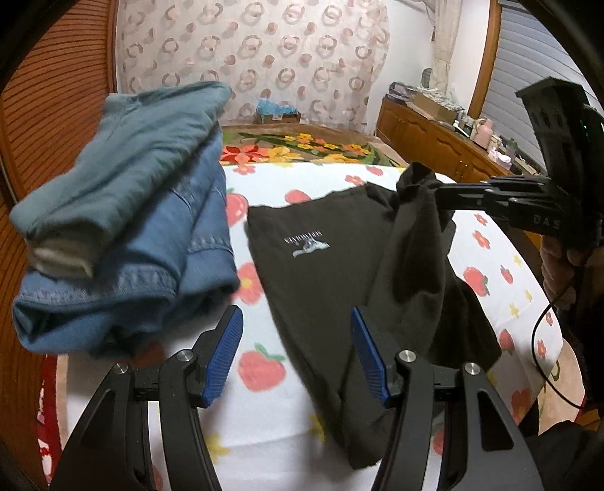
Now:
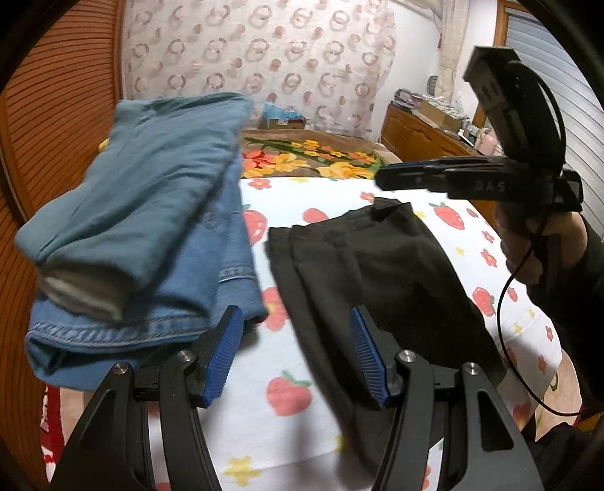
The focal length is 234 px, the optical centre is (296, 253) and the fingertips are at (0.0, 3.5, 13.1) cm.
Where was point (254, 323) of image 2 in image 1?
[225, 292]
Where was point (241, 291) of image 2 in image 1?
[213, 260]
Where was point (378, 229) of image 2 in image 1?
[363, 210]
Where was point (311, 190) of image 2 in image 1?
[294, 174]
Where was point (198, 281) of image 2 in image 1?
[166, 242]
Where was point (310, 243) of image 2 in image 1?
[291, 223]
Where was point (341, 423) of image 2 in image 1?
[316, 403]
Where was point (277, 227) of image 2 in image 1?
[256, 206]
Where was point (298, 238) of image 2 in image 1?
[278, 217]
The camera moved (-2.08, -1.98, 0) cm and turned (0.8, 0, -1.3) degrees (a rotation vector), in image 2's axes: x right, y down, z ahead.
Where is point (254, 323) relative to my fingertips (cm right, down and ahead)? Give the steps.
Match in image 1: (225, 292)
Lens distortion: small
With the camera's turn undone = (225, 292) rotated by (-0.8, 0, 1.3) degrees = (224, 294)
Shift in x = 224 - 254 = -30 px
Pixels from centre = 224 - 296 = -72 px
Depth = (focal length * move right - pixels from centre * move ahead) / shift = (234 * (-2.08) - (-72) * 0) / (-30) = (-486.72 - 0) / (-30) = -486.72 / (-30) = 16.2 cm
Right of the camera: about -3.0 cm
Down from the camera: about 5.0 cm
From the fingertips = (right, down, depth) - fingertips = (-3.0, 5.0, 16.2) - (0.0, 3.5, 13.1) = (-3.0, 1.5, 3.1) cm
Between the fingers? no
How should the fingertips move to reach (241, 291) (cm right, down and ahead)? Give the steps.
Match in image 1: (213, 260)
Lens distortion: small
With the camera's turn undone = (213, 260) rotated by (-0.8, 0, 1.3) degrees = (213, 261)
Shift in y = 261 - 291 = -30 px
Pixels from centre = 261 - 253 = 8 px
Depth = (focal length * move down - pixels from centre * move ahead) / shift = (234 * (-1.98) - 8 * 0) / (-30) = (-463.32 - 0) / (-30) = -463.32 / (-30) = 15.4 cm
Right of the camera = (x - centre x) * depth / focal length = (241 - 296) * 15.4 / 234 = -3.6 cm
Down from the camera = (y - centre y) * depth / focal length = (291 - 253) * 15.4 / 234 = 2.5 cm
From the fingertips = (right, down, depth) - fingertips = (-3.6, 2.5, 15.4) - (0.0, 3.5, 13.1) = (-3.6, -1.0, 2.3) cm
Between the fingers? no
